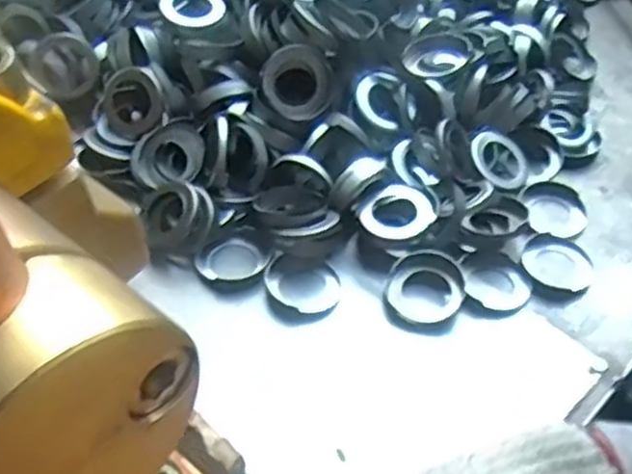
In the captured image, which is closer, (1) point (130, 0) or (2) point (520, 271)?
(2) point (520, 271)

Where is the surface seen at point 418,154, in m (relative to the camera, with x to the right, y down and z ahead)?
(0.080, -0.064, 0.586)

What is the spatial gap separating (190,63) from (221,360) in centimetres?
25.3

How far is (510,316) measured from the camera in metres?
0.53

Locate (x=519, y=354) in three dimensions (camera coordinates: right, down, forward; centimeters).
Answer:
(13.9, 8.0, 51.1)

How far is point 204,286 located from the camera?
525mm

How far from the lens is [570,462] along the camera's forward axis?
0.31 m

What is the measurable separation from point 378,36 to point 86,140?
0.25m

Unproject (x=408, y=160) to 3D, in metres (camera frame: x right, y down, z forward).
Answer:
(0.073, -0.060, 0.591)

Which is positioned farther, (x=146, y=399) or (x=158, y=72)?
(x=158, y=72)

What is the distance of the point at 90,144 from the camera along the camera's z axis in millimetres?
590

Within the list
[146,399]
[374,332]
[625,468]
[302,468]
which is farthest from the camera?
[374,332]

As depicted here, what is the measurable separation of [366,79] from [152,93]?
0.555ft

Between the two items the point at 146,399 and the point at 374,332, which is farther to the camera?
the point at 374,332

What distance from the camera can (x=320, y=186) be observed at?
56.3 cm

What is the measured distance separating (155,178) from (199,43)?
0.12m

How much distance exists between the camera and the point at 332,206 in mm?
552

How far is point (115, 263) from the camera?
0.18 metres

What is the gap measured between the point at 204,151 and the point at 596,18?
44.1 cm

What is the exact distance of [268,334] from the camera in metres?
0.51

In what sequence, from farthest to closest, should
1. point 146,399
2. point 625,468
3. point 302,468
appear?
point 302,468 → point 625,468 → point 146,399

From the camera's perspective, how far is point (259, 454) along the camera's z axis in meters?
0.44

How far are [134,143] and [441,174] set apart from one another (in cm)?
24.2
